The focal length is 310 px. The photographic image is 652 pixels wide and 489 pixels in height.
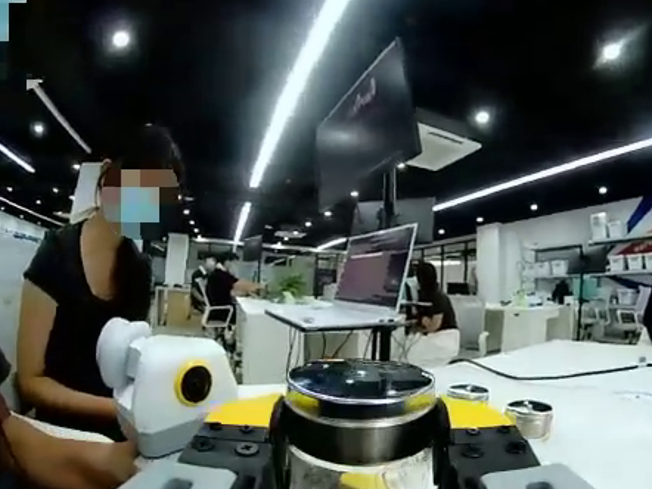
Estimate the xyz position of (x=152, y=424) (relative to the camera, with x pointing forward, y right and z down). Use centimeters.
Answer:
(12.5, -9.4, 9.2)

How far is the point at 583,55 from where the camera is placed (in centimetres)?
157.7

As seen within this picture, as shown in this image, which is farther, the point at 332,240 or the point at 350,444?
the point at 332,240

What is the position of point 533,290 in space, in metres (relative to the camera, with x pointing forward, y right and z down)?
(4.674, 3.711, 0.814)

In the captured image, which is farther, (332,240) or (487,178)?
(332,240)

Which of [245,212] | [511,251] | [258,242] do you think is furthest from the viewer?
[245,212]

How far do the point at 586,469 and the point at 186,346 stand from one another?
372mm

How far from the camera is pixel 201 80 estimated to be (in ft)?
8.86

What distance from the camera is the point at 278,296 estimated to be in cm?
317.0

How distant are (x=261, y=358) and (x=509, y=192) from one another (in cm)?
480.3

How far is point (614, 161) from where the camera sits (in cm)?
289.7

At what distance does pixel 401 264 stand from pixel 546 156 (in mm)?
4046

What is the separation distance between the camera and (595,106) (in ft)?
6.93

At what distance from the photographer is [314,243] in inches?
228.39

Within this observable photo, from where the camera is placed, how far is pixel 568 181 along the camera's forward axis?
12.548 feet

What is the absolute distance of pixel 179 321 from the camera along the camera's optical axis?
4.74 metres

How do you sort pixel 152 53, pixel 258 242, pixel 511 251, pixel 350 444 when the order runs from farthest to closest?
pixel 511 251, pixel 258 242, pixel 152 53, pixel 350 444

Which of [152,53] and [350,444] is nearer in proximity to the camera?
[350,444]

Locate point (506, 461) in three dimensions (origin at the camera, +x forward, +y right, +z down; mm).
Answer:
(52, 42, 52)

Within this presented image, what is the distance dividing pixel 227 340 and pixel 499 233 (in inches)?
191.52

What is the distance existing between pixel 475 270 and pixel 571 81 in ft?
12.83

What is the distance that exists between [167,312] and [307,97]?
417.9cm

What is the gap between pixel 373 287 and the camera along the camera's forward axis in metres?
0.83
